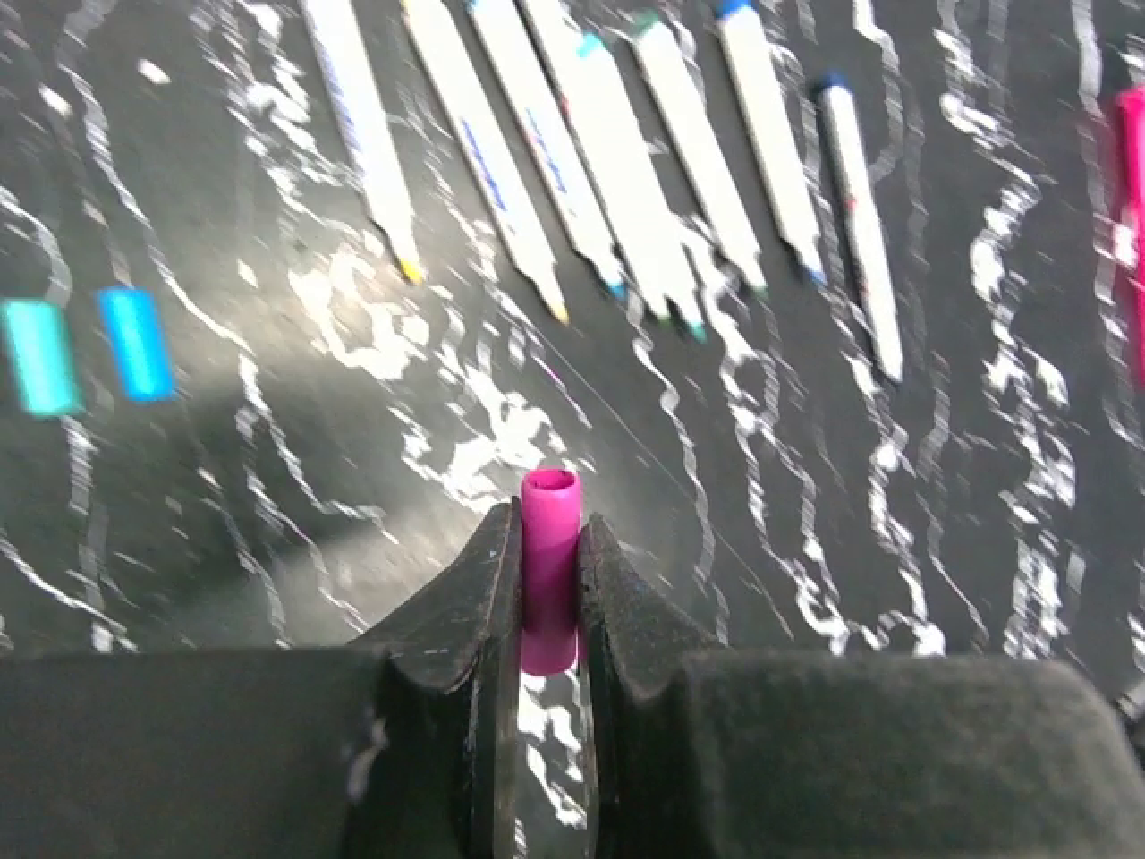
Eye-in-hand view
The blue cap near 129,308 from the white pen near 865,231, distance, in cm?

27.2 centimeters

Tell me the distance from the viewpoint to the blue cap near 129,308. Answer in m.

0.196 meters

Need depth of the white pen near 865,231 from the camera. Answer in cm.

29.3 centimeters

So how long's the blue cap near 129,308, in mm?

32 millimeters

